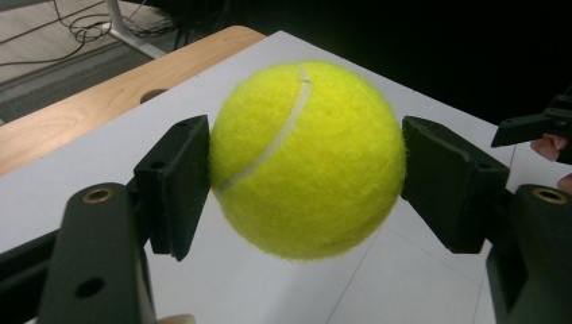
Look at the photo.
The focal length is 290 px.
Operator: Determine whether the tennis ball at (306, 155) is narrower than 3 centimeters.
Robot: no
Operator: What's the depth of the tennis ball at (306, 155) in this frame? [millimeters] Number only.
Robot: 82
